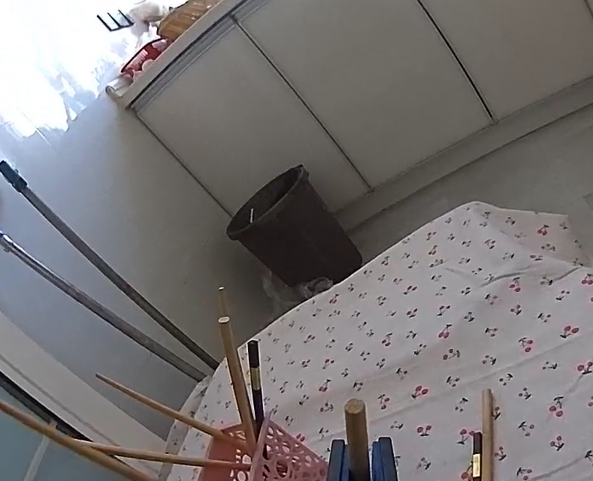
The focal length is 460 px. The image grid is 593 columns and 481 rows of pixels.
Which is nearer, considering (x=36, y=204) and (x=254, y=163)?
(x=36, y=204)

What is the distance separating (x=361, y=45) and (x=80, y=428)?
1.06 meters

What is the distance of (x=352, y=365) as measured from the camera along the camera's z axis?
0.50 m

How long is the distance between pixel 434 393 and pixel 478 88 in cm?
100.0

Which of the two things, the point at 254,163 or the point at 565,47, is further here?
the point at 254,163

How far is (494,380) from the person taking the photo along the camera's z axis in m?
0.36

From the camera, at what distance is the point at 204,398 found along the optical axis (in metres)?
0.71

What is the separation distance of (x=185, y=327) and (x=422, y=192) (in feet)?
2.52

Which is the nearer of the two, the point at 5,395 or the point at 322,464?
the point at 322,464

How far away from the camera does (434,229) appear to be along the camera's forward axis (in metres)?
0.60

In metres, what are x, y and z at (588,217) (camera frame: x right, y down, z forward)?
(0.578, -0.074, 0.802)

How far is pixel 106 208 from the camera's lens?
1.04m

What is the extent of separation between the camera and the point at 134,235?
1075 mm

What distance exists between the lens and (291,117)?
4.146ft

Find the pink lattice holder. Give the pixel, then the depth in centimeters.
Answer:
[269, 473], 34.5 centimeters

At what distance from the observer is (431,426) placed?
0.37 meters

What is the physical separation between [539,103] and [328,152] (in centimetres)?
61.3

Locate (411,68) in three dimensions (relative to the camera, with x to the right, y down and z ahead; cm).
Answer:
(28.3, -46.6, 114.4)
